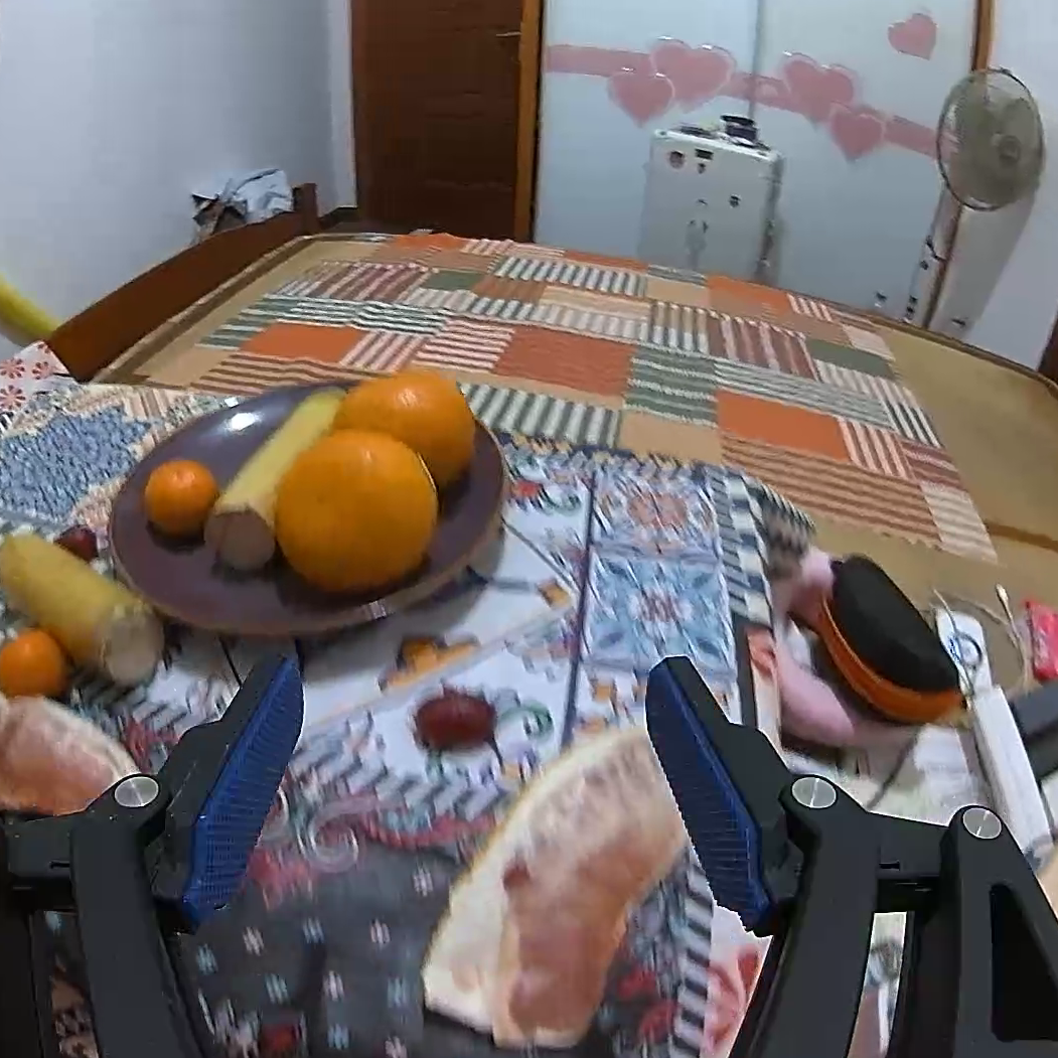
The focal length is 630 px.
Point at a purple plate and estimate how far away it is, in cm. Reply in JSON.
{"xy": [183, 581], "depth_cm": 24.8}
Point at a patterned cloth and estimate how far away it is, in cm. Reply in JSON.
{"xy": [787, 391], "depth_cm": 80.5}
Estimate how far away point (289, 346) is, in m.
0.876
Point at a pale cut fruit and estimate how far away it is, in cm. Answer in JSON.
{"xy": [530, 931], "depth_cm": 14.3}
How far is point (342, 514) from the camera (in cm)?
21.9
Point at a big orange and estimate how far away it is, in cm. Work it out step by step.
Position in the image: (356, 504)
Endpoints: (276, 511), (437, 511)
Size in the image = 437 - 276 = 161 px
Actual size ≈ 6.1 cm
Depth = focal length · actual size / size in the image = 630 · 6.1 / 161 = 23.9 cm
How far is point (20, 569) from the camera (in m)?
0.224
